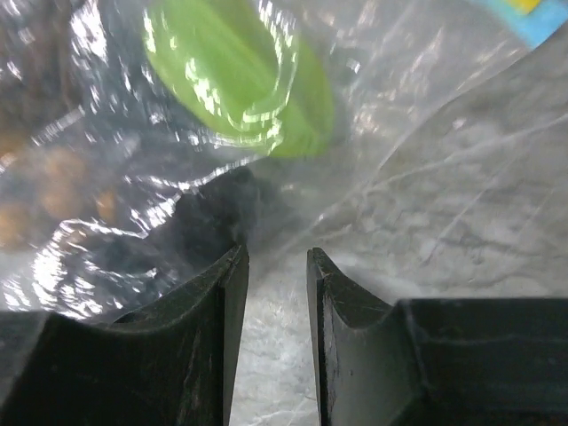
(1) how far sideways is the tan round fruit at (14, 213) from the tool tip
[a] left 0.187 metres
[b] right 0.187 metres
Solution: [a] left 0.187 metres
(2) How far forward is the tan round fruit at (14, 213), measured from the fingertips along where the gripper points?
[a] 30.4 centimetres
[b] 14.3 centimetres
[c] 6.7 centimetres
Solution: [c] 6.7 centimetres
